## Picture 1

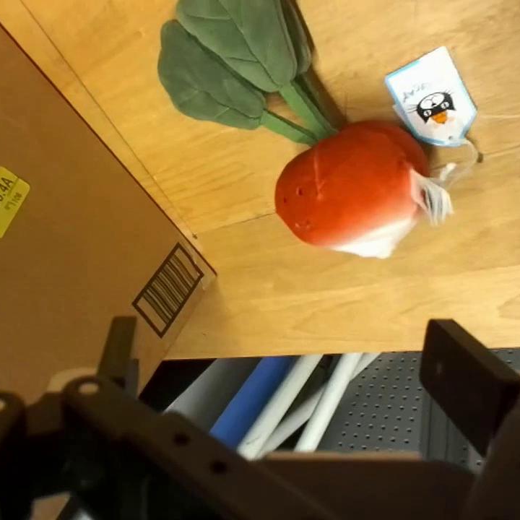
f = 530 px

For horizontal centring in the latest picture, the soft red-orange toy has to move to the left.
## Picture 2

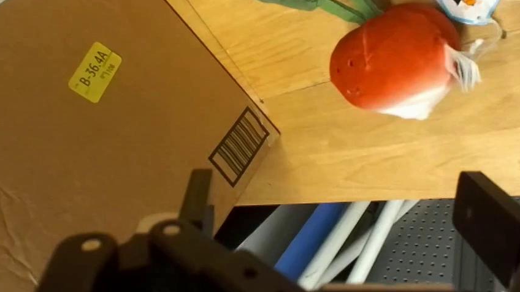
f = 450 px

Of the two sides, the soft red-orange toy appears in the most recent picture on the right.
